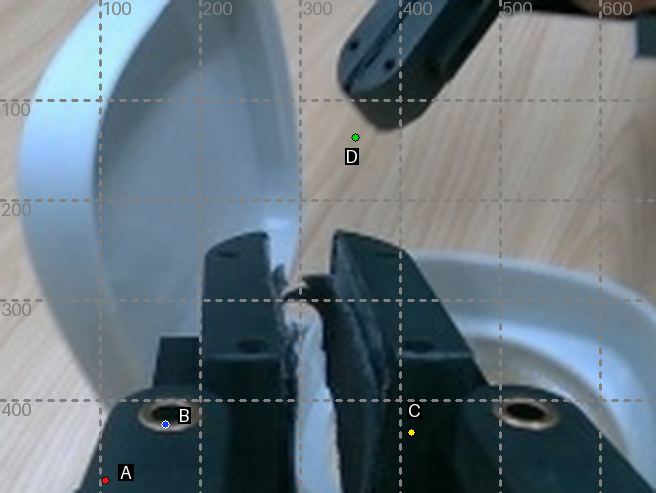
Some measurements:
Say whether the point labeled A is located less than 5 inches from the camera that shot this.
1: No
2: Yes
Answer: 2
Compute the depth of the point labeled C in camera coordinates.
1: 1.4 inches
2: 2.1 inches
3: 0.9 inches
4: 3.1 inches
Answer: 4
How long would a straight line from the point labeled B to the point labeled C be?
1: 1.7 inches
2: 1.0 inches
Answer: 2
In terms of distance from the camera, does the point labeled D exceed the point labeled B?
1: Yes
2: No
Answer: 1
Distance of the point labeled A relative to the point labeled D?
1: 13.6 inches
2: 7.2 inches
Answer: 1
